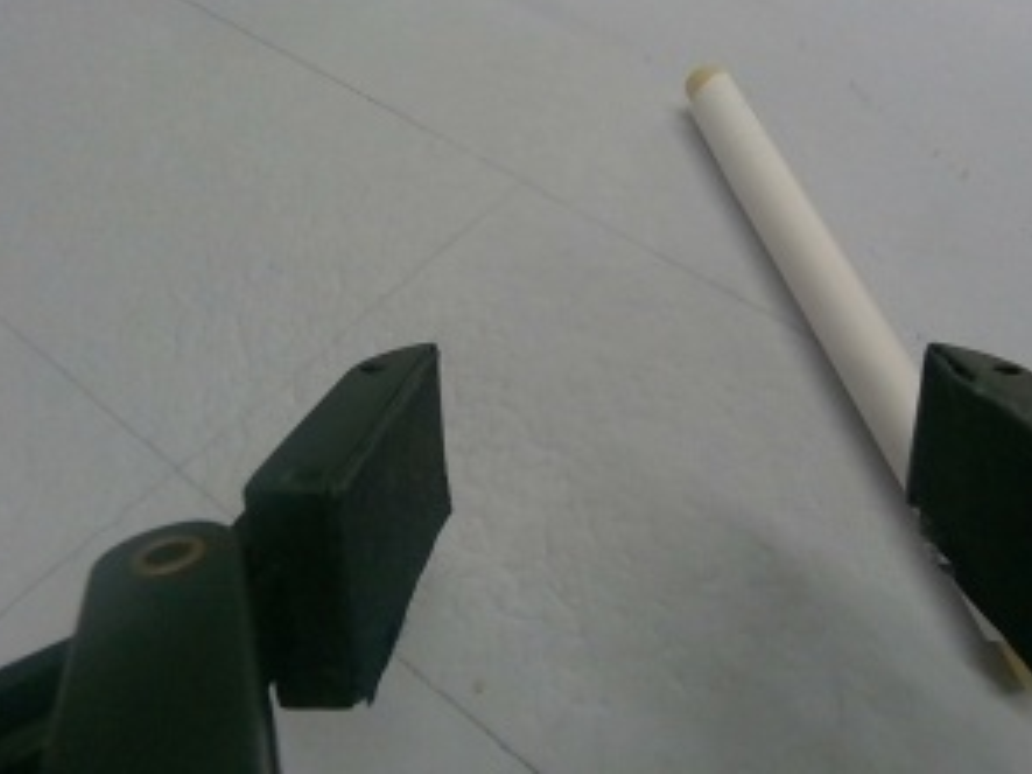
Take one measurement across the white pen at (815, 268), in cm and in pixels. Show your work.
True size ~ 1.2 cm
Opposite edges: (788, 284), (840, 255)
Size in the image = sqrt((840 - 788)**2 + (284 - 255)**2) = 60 px
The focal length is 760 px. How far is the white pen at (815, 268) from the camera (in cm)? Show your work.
Distance = focal length * true size / size in the image = 760 * 1.2 / 60 = 15.2 cm
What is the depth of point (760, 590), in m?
0.122
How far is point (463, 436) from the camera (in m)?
0.135
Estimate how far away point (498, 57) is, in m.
0.203
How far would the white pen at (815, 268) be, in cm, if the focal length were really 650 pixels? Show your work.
Distance = focal length * true size / size in the image = 650 * 1.2 / 60 = 13.0 cm
